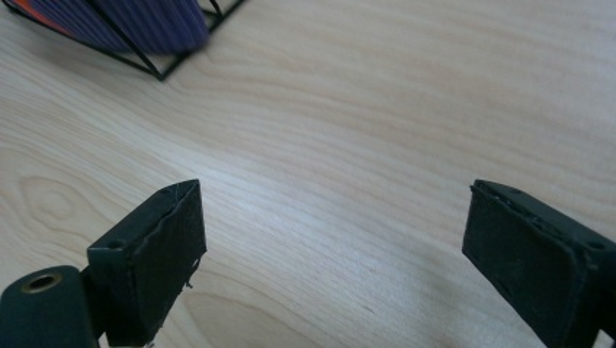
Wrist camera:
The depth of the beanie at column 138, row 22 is 184 mm.
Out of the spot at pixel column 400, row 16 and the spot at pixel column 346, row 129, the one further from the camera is the spot at pixel column 400, row 16.
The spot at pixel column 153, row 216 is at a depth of 71 mm.
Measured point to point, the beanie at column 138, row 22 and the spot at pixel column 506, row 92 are 207 mm apart.
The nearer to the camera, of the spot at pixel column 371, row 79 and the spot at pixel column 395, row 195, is the spot at pixel column 395, row 195.
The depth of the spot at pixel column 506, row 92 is 159 mm.
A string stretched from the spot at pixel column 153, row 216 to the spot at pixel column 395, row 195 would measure 102 mm.
